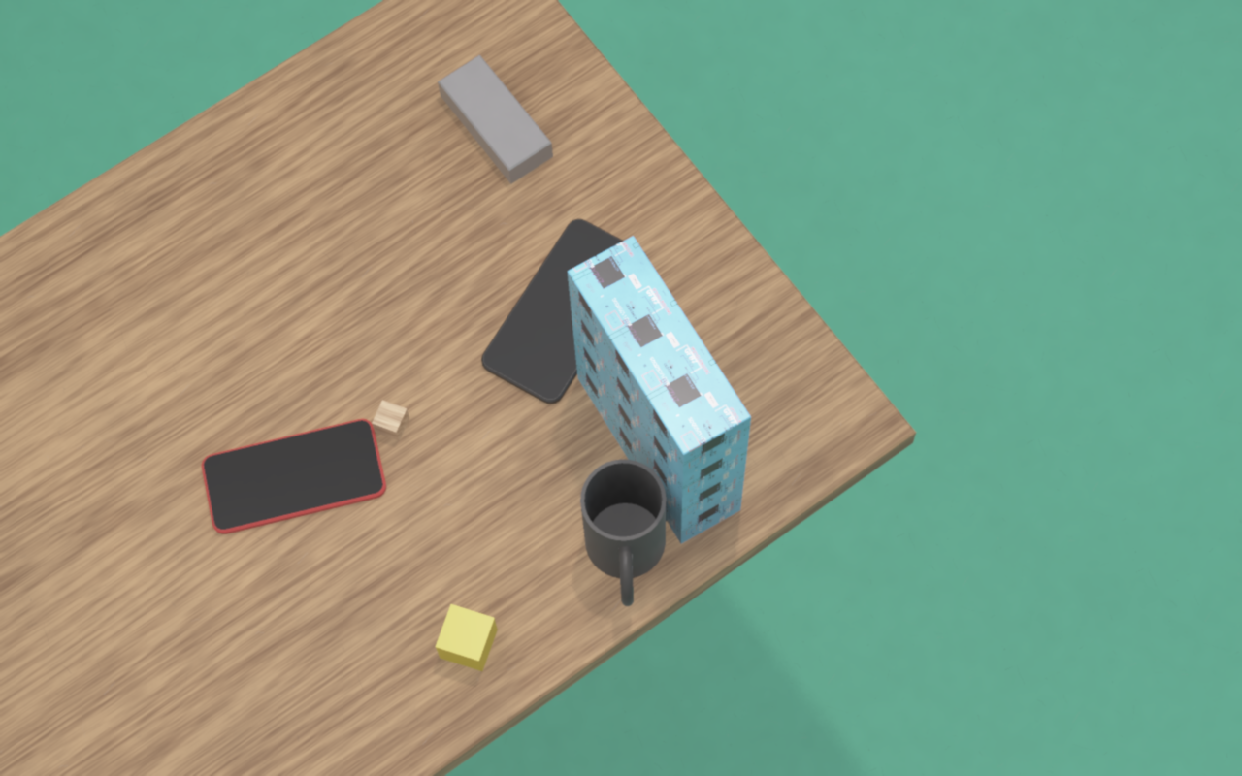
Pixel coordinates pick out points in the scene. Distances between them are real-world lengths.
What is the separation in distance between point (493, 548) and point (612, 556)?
0.384 ft

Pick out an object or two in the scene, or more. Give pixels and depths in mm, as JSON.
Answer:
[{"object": "cube", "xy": [467, 637], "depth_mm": 1651}, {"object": "phone", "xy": [293, 476], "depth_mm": 1732}]

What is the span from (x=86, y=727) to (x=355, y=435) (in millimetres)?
315

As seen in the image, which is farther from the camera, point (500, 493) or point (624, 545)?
point (500, 493)

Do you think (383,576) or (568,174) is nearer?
(383,576)

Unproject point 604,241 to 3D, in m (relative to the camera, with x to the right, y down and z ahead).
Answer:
(-0.014, -0.125, 1.805)

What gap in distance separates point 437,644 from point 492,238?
1.214 ft

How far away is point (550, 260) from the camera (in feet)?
5.90

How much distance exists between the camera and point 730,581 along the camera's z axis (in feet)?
7.98

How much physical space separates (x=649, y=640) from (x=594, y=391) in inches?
29.27

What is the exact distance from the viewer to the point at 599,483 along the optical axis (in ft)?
5.43

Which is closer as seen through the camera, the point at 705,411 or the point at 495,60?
the point at 705,411

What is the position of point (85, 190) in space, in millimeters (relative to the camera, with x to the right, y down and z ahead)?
(-465, -172, 1840)

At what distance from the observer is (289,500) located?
172.5cm

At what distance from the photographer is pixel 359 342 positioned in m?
1.78

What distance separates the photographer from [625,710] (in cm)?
238.1

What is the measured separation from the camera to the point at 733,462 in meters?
1.59

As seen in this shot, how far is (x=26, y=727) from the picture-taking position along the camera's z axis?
5.473 ft
